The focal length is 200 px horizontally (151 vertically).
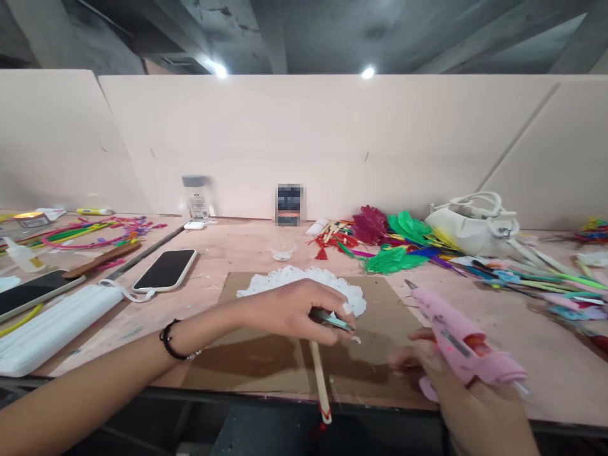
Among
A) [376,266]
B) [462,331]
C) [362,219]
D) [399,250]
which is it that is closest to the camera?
[462,331]

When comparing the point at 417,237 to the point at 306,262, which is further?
the point at 417,237

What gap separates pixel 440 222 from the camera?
24.49 inches

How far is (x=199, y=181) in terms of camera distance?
0.588m

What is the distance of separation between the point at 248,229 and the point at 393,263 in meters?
0.421

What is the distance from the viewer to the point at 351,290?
0.375 m

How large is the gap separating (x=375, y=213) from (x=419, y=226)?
126mm

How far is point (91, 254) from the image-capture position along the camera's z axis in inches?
17.00

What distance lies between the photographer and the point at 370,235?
602 mm

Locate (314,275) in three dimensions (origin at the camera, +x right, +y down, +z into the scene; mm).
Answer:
(20, 126, 408)

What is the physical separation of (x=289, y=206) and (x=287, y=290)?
469 millimetres

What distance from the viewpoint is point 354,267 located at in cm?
46.6

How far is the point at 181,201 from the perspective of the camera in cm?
63.7

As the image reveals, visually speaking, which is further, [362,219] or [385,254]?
[362,219]

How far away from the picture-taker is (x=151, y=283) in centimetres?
34.3

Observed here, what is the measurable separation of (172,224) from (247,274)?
412 millimetres

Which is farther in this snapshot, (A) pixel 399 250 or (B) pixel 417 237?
(B) pixel 417 237

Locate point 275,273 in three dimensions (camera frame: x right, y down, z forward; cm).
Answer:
(-6.0, 12.4, 41.1)

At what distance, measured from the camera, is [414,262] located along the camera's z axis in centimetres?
50.0

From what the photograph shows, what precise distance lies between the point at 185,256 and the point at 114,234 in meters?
0.285

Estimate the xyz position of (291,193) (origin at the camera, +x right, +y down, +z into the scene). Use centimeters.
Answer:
(-4.3, -14.6, 64.7)

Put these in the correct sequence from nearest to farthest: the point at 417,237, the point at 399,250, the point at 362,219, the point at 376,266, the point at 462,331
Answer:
the point at 462,331 < the point at 376,266 < the point at 399,250 < the point at 417,237 < the point at 362,219

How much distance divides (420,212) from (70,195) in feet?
4.041
